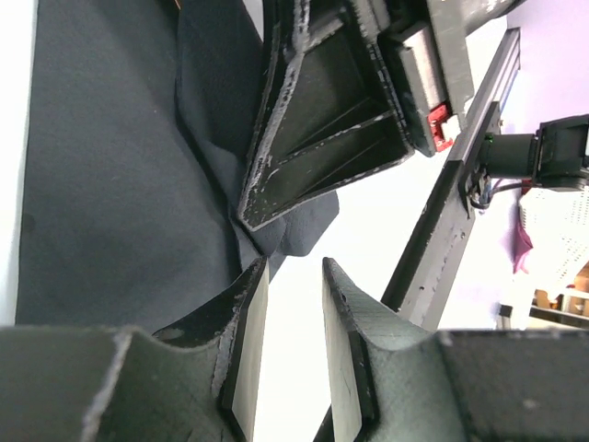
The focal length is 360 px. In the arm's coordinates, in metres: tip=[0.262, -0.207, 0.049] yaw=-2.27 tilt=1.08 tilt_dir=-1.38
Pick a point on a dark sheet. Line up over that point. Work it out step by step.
Dark sheet: pixel (102, 184)
Going straight down, the gripper lands at: (228, 253)
Offset right in the picture: about -0.057 m
Offset up in the picture: about 0.035 m
Picture right, in the arm's axes = (cos(yaw), sin(yaw)) = (cos(-2.27), sin(-2.27)) = (-0.644, -0.765)
Picture up, in the arm's axes = (-sin(yaw), cos(yaw)) = (0.765, -0.644)
Move = offset right * picture right + offset up * picture up = -0.057 * (-0.644, -0.765) + 0.035 * (0.765, -0.644) = (0.063, 0.021) m
Target = tip + move = (0.262, -0.207) + (0.063, 0.021) = (0.325, -0.186) m
Distance to move = sqrt(0.063^2 + 0.021^2) = 0.066 m
Lined up to begin with (within 0.02 m)? 0.066 >= 0.02, so no
